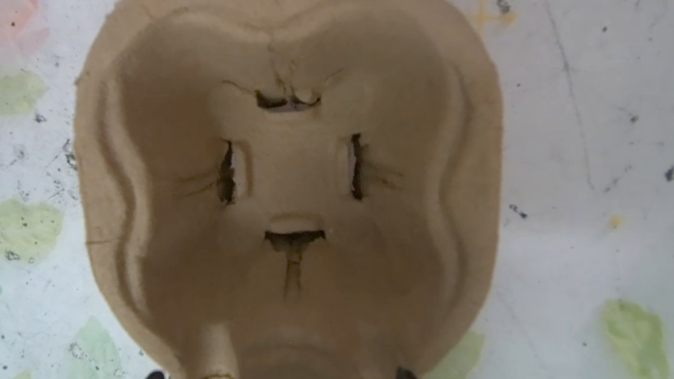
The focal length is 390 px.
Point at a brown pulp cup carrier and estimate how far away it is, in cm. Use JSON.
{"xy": [288, 97], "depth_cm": 13.6}
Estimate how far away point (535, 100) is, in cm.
15.6
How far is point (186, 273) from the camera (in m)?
0.12
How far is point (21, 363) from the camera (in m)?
0.19
